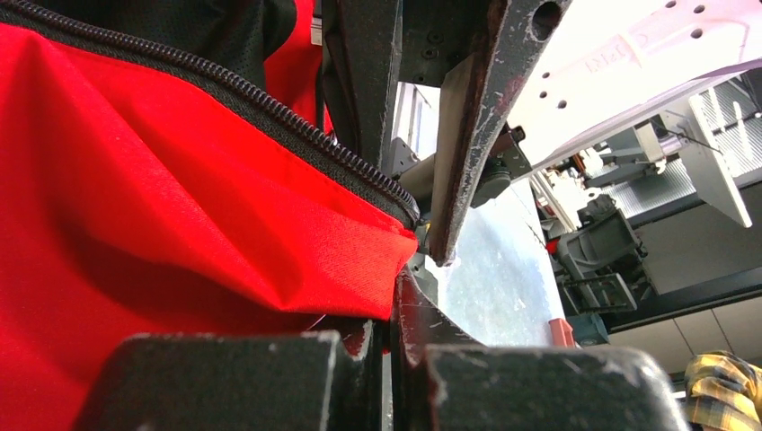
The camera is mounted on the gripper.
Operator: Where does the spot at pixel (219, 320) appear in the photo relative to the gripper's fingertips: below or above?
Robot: below
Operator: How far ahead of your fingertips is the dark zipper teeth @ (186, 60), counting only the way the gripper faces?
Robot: approx. 1.4 cm
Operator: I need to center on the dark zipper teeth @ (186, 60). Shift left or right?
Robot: left
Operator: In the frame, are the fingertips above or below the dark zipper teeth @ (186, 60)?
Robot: below
